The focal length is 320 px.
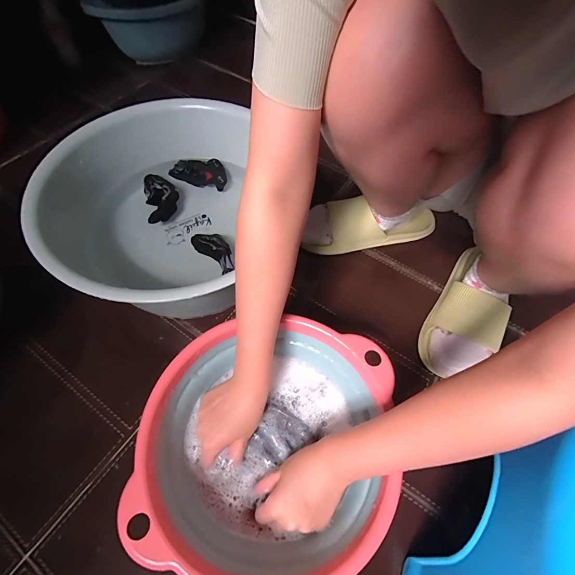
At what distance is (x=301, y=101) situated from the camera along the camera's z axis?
249mm

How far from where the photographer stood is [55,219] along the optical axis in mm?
455

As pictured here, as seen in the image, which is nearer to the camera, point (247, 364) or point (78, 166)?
point (247, 364)

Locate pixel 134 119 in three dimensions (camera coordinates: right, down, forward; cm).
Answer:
(-25.6, -28.2, 54.0)

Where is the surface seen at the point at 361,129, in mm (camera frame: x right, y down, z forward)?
(59, -125, 255)

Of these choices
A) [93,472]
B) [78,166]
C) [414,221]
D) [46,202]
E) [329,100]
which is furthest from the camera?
[414,221]

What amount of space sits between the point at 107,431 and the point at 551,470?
74.6cm

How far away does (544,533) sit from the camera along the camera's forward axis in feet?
0.788

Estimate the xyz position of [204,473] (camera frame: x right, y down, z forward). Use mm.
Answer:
(-97, 218, 377)

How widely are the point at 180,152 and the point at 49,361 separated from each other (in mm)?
416

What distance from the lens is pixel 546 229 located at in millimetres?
204

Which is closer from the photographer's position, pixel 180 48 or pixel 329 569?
pixel 329 569

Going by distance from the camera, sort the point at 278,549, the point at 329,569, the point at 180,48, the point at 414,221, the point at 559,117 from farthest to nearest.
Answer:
the point at 180,48, the point at 414,221, the point at 278,549, the point at 329,569, the point at 559,117

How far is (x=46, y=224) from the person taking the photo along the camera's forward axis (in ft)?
1.431

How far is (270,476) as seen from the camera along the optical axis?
14.63 inches

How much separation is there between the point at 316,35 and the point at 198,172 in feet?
1.378

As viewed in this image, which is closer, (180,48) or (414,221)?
(414,221)

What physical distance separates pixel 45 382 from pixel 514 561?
70.6 cm

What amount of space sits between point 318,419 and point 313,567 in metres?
0.145

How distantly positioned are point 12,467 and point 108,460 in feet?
1.011

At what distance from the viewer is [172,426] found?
370 millimetres

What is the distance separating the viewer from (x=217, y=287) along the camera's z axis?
374 mm

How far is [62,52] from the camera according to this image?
0.792 metres
